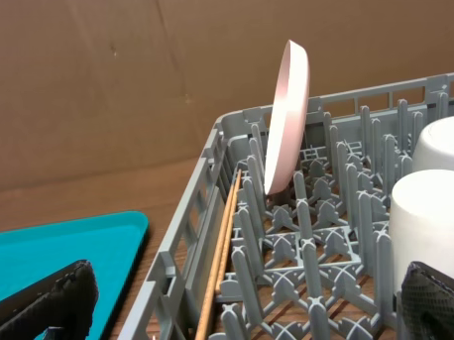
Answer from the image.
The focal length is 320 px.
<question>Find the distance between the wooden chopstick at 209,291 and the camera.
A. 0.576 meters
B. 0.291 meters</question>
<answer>B</answer>
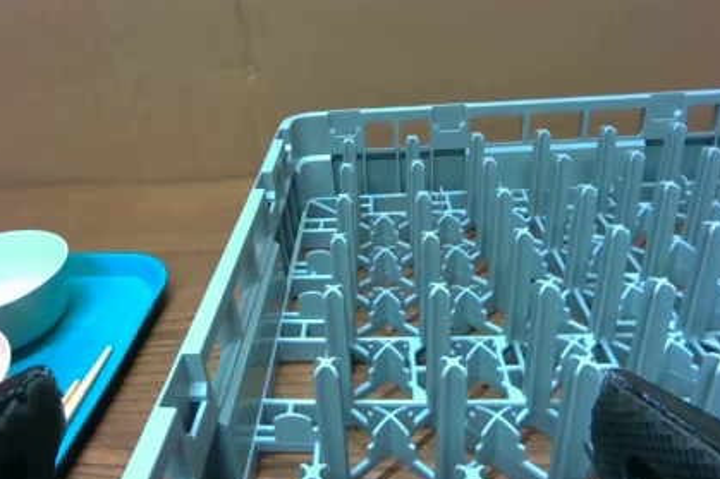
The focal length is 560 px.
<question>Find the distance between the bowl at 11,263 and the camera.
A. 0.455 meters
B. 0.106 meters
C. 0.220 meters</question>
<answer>A</answer>
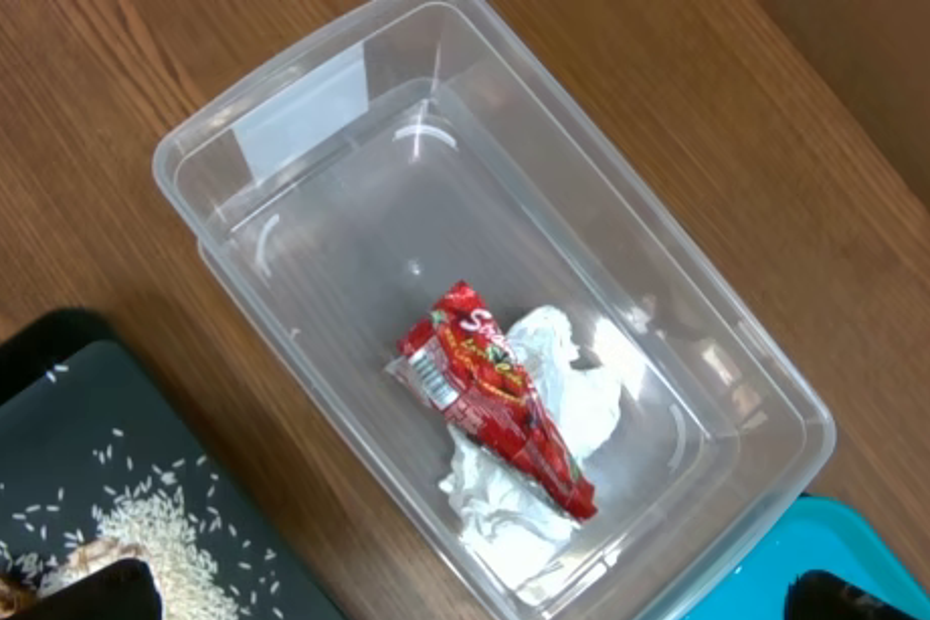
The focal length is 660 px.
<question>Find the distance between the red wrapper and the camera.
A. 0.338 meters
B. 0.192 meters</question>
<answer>A</answer>
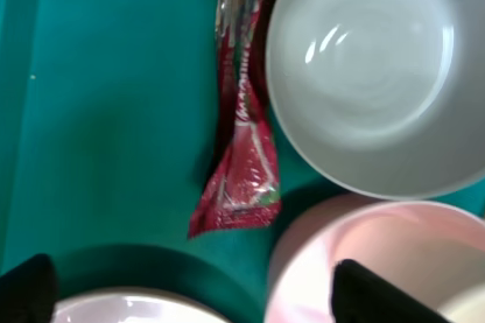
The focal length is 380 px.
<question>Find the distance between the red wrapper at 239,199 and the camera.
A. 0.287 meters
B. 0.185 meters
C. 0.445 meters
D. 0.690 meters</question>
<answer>B</answer>
